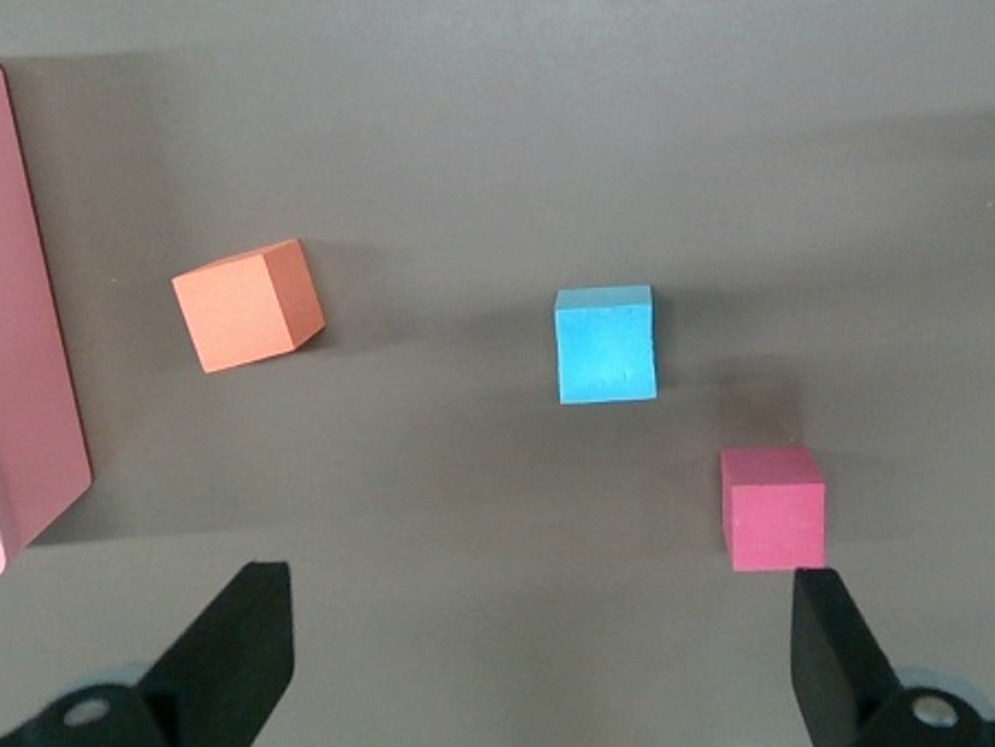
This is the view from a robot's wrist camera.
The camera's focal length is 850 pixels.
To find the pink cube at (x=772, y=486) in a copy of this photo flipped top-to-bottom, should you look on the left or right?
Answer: Right
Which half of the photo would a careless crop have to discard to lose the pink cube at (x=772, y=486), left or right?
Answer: Right
